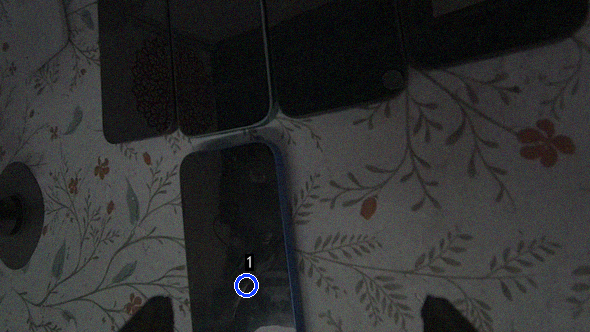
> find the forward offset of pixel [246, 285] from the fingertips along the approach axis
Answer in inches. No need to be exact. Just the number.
3
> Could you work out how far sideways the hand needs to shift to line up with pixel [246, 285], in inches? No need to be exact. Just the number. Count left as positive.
1
